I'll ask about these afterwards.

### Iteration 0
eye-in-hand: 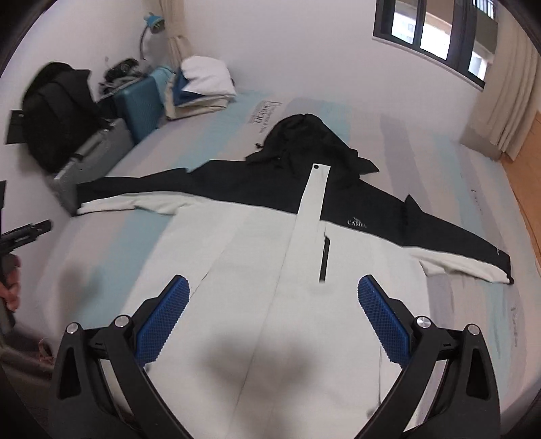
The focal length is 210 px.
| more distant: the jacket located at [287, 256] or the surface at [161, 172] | The surface at [161, 172]. |

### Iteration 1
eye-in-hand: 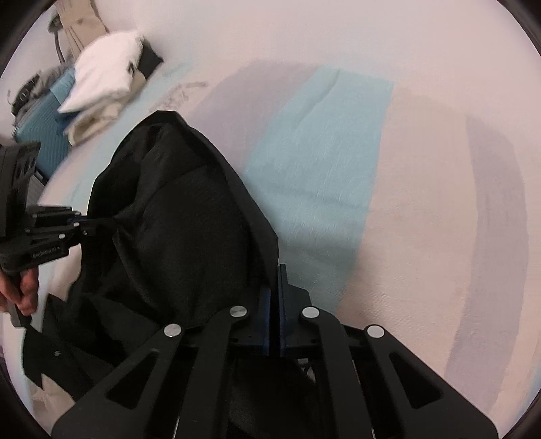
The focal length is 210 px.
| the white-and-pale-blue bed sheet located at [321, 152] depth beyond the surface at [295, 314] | 12.0 cm. |
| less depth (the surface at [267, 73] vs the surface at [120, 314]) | The surface at [120, 314]. |
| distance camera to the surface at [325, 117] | 21.9 cm. |

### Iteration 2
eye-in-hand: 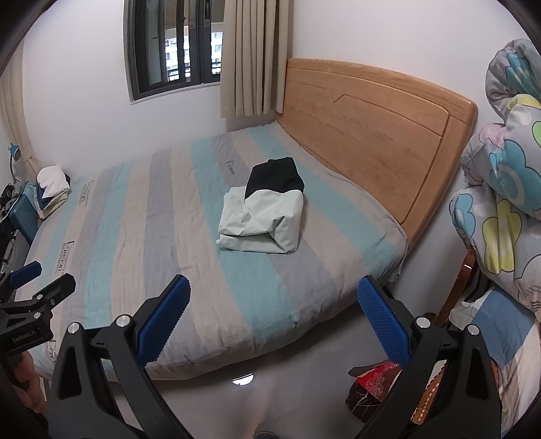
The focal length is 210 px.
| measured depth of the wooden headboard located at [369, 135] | 79.7 cm. |
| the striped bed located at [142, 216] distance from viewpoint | 80.9 cm. |
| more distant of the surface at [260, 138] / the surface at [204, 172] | The surface at [260, 138]. |
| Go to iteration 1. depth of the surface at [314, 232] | 17.1 cm. |
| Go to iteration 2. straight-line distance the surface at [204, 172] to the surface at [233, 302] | 79.0 cm. |
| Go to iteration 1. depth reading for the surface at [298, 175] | 19.7 cm. |
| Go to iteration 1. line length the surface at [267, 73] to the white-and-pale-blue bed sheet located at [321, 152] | 19.6 cm. |
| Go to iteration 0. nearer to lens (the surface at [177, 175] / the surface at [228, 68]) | The surface at [177, 175]. |
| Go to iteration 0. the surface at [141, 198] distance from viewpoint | 49.7 cm. |
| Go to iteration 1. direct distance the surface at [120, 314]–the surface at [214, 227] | 13.9 cm. |
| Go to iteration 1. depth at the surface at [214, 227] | 14.8 cm. |
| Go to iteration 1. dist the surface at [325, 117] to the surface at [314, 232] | 14.4 cm. |
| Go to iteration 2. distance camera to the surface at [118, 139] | 109.0 cm. |
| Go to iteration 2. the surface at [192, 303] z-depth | 53.6 cm. |
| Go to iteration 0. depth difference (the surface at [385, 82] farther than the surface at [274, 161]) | 14.6 cm. |
